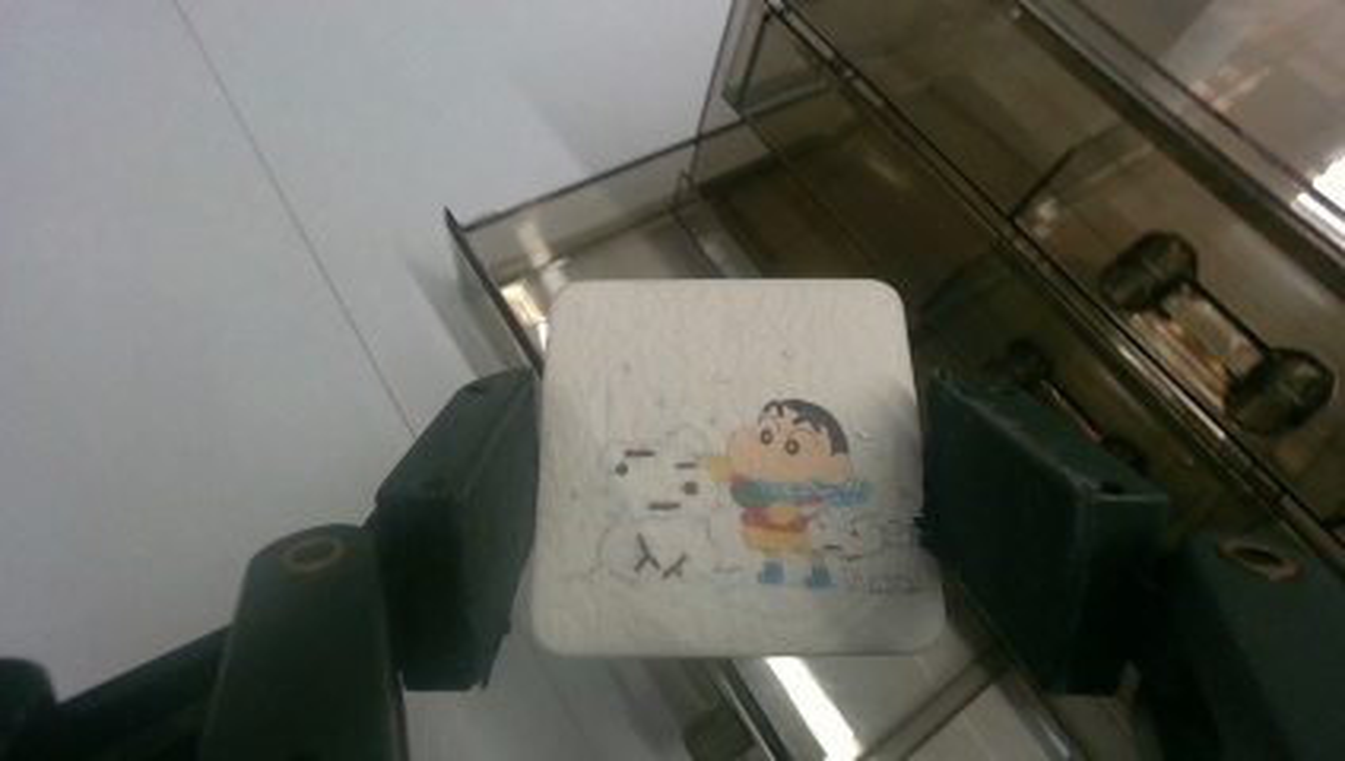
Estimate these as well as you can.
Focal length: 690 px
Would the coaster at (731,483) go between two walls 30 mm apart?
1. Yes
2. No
2
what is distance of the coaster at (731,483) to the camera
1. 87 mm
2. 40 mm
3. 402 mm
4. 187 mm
1
